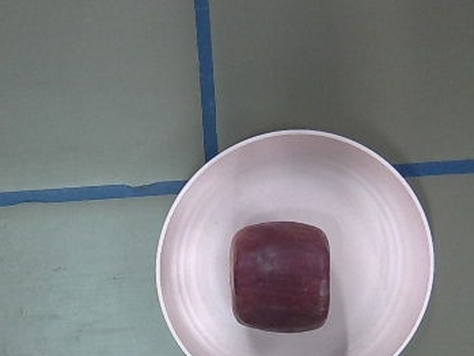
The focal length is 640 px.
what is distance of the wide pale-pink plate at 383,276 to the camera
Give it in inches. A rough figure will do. 18 inches, roughly.
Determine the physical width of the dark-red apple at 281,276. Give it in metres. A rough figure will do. I'd put it at 0.06 metres.
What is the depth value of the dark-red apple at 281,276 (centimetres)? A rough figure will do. Roughly 39 centimetres.
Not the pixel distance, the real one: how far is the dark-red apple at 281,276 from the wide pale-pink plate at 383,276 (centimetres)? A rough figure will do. approx 11 centimetres
